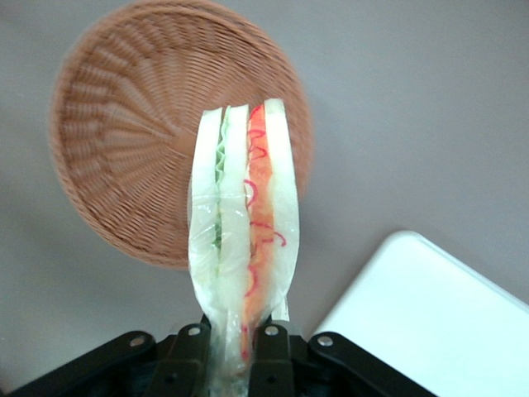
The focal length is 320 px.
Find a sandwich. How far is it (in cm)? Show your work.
Pixel: (244, 223)
Endpoints: (188, 247), (297, 247)
Size in pixels = 297 − 188 = 109 px
Physical size ≈ 4.5 cm
Distance from the camera = focal length × physical size / size in pixels = 320 × 4.5 / 109 = 13.2 cm
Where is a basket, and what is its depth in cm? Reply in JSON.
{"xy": [116, 140], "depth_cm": 39.4}
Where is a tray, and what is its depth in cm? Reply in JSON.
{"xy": [437, 318], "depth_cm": 43.8}
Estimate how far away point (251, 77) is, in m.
0.370
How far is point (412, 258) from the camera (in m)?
0.421
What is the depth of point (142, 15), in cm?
32.4
